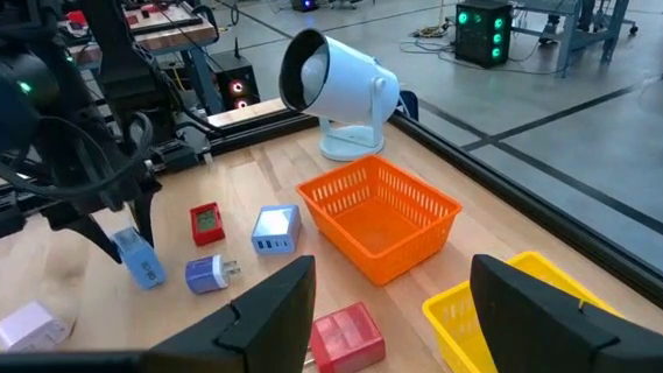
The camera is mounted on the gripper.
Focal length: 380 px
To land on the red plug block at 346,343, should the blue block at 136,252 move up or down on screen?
Down.

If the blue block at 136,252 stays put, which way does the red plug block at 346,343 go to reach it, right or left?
Left.

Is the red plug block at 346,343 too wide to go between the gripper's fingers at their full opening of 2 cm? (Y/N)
Y.

